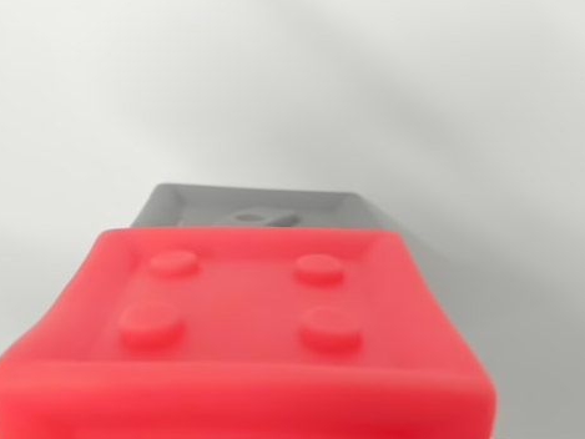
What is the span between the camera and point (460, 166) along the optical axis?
16.8 centimetres

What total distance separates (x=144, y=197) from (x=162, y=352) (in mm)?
96

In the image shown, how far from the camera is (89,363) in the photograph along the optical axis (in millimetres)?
72

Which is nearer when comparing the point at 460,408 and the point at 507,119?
the point at 460,408

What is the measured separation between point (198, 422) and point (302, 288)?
2.9 cm

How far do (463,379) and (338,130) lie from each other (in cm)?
10.0

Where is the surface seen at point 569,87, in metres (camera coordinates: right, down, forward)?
(0.069, -0.033, 0.165)

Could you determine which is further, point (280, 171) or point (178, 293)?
point (280, 171)

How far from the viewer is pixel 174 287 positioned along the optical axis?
9.3 centimetres

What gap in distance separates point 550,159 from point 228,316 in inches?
4.60

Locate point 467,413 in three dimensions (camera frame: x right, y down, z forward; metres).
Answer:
(0.020, 0.022, 0.073)

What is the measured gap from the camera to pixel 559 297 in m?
0.180

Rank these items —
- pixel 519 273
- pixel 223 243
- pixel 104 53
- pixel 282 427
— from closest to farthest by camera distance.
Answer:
pixel 282 427
pixel 223 243
pixel 104 53
pixel 519 273

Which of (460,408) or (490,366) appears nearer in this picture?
(460,408)

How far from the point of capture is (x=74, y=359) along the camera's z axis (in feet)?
0.239

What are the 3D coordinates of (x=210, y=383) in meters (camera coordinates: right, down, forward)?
(-0.009, 0.018, 0.070)

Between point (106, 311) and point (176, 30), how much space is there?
92 mm

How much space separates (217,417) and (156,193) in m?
0.097

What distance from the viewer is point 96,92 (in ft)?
0.519

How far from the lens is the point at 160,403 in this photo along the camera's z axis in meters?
0.070

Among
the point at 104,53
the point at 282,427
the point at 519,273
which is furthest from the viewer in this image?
the point at 519,273

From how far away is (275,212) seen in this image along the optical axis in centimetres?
15.4

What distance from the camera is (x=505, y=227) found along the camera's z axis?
0.569 feet
